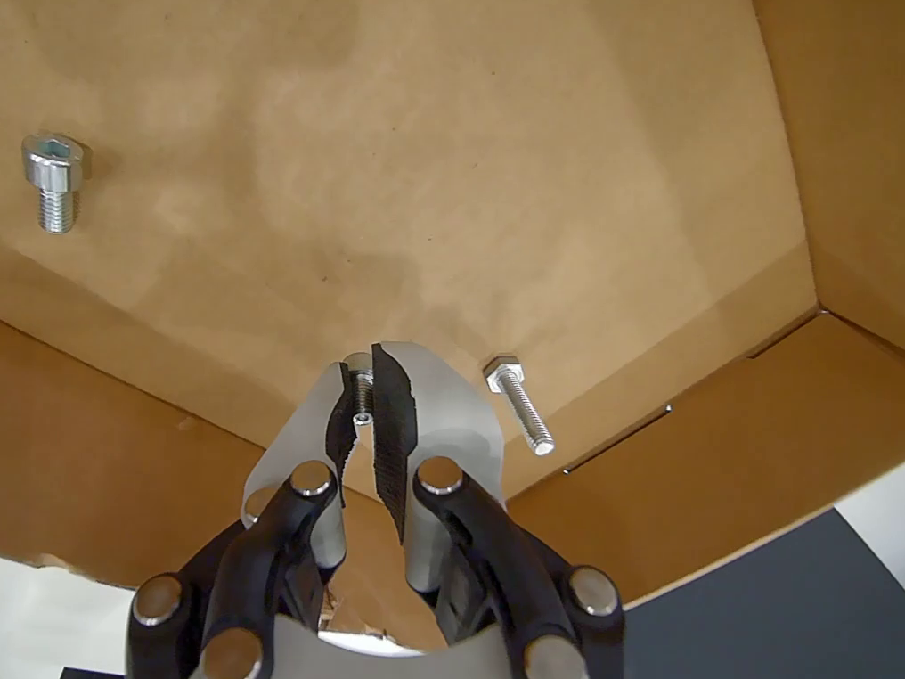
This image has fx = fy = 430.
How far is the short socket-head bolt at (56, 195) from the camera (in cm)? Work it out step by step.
Physical size ~ 2.3 cm
Endpoints: (56, 134), (56, 233)
Size in the image = 233 - 134 = 99 px
Depth = focal length * physical size / size in the image = 430 * 2.3 / 99 = 10.0 cm
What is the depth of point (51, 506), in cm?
10.3
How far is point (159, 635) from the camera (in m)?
0.064
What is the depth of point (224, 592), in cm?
6.6
